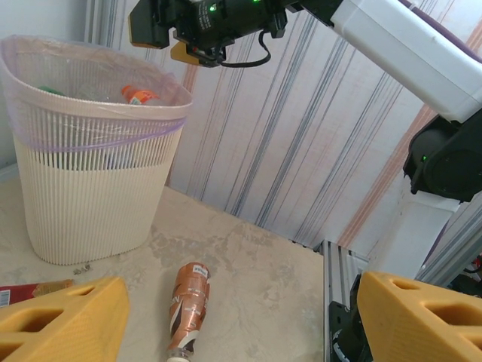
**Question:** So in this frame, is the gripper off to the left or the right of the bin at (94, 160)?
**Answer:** Right.

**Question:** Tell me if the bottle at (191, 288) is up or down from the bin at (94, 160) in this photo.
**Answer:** Down.

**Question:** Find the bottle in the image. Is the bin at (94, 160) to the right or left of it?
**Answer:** Left.

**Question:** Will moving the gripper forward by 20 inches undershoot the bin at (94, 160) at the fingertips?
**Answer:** No.

